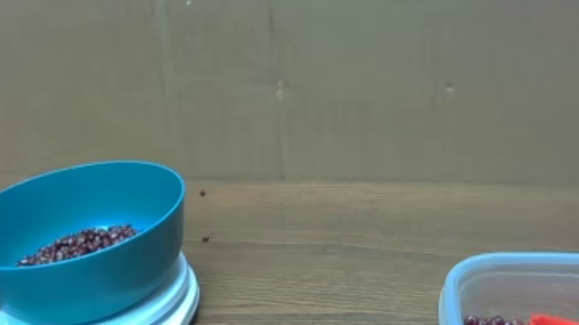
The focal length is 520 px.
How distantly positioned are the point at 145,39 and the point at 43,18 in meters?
0.139

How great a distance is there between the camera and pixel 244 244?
510 mm

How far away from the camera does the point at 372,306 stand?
1.332 feet

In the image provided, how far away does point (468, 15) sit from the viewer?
21.69 inches

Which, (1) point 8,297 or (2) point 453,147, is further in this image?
(2) point 453,147

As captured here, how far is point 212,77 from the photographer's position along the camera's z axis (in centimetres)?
63.1

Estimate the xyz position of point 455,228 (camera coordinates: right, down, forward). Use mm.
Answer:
(164, 66, 514)

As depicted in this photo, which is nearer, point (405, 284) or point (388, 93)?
point (405, 284)

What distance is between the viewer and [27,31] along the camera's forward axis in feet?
2.168

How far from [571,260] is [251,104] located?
1.333 ft

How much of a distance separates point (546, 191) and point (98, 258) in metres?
0.483

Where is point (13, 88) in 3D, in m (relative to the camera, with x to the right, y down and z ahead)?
(-0.375, -0.101, 0.696)

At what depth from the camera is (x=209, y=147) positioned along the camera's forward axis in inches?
26.22

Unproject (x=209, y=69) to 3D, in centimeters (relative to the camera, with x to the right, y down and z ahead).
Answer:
(-9.6, -11.1, 62.9)

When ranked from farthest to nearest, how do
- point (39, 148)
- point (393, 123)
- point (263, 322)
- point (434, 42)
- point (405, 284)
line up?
point (39, 148) → point (393, 123) → point (434, 42) → point (405, 284) → point (263, 322)

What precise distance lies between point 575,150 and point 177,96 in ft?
1.520

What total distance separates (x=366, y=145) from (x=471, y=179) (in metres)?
0.128

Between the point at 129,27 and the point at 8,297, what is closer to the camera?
the point at 8,297

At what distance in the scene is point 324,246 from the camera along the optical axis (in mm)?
497

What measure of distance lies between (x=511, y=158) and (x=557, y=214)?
8.8 centimetres

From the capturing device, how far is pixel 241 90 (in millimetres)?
630

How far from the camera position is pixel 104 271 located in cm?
31.6

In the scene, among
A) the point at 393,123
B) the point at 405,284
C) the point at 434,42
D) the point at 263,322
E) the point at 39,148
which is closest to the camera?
the point at 263,322
